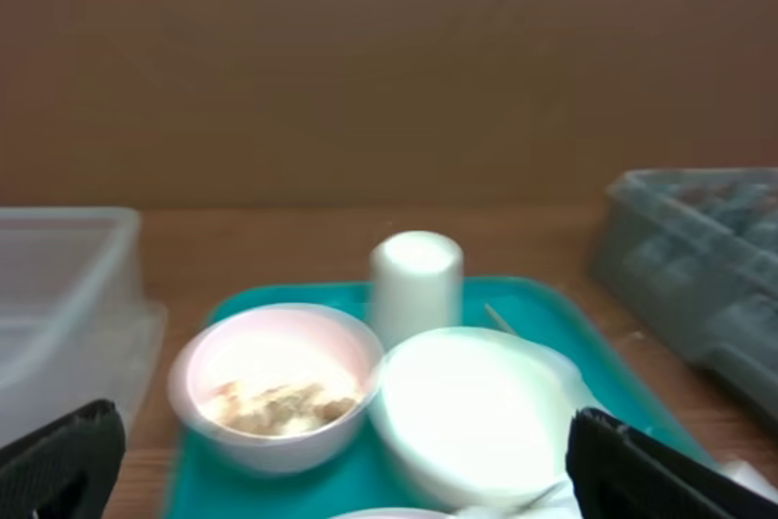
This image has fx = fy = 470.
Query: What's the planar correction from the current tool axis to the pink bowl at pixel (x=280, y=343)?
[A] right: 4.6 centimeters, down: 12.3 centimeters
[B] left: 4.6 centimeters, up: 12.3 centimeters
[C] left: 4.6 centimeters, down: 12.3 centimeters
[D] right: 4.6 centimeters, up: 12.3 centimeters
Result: C
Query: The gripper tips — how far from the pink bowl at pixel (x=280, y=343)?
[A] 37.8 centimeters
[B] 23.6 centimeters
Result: B
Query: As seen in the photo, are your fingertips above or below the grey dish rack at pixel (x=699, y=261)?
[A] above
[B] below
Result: B
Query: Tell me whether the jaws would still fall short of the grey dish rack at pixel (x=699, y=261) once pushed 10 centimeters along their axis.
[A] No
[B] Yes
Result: B
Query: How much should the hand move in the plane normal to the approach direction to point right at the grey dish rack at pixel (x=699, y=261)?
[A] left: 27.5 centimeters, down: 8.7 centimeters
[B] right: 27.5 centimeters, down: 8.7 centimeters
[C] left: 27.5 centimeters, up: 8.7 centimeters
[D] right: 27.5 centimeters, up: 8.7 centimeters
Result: B
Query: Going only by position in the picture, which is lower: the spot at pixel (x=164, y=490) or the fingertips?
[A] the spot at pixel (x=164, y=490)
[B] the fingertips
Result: A
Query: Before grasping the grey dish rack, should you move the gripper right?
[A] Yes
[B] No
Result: A
